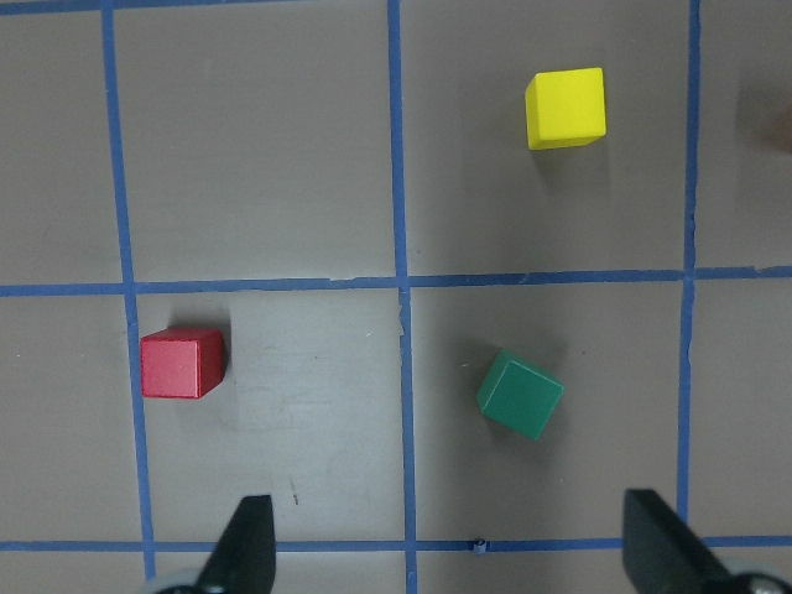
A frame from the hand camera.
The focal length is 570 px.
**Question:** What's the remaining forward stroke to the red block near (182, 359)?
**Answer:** 294 mm

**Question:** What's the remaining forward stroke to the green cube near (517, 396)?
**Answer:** 286 mm

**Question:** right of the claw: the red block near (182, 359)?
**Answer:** no

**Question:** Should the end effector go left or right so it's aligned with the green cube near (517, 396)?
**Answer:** right

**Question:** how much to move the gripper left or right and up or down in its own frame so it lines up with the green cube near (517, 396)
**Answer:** right 78 mm / down 51 mm

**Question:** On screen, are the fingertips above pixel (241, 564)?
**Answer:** yes

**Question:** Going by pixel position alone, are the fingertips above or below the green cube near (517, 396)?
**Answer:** below

